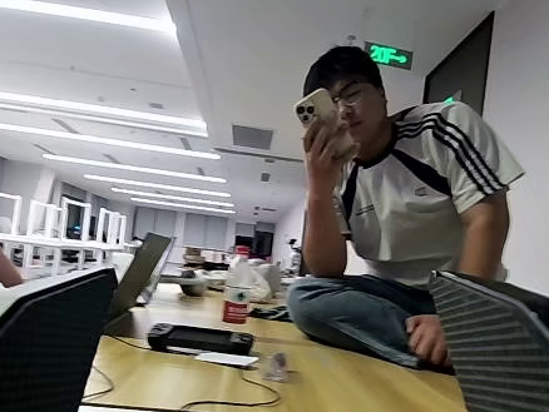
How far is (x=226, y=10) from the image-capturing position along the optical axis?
104.85 inches

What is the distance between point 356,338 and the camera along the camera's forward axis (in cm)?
85.2

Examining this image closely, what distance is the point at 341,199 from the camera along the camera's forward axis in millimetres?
1087

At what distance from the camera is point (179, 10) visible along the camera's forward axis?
106.07 inches

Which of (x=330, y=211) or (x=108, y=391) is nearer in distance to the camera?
(x=108, y=391)

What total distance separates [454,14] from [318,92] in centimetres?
216.0

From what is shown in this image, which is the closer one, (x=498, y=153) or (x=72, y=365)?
(x=72, y=365)

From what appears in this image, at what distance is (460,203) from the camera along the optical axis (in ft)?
3.073

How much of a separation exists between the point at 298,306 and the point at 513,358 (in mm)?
912

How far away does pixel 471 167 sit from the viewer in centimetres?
91.8

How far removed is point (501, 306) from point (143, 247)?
0.817 m

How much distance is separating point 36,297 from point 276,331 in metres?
0.979

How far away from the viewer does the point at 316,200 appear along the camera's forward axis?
910 mm

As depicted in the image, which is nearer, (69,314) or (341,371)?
(69,314)

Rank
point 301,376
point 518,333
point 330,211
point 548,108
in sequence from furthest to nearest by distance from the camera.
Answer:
point 548,108
point 330,211
point 301,376
point 518,333

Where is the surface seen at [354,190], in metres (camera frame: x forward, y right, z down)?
(1.072, 0.223, -0.040)

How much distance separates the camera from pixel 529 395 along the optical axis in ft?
0.184

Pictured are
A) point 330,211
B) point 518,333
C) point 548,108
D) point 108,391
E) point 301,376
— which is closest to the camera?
point 518,333

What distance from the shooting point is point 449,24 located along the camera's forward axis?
2.576 m

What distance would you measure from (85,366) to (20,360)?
20 mm

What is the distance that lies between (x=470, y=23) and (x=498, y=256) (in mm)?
2209

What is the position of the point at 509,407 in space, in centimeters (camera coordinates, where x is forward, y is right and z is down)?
(6.1, 4.1, 3.5)

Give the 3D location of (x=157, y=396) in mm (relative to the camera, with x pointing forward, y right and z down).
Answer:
(466, -152, 246)
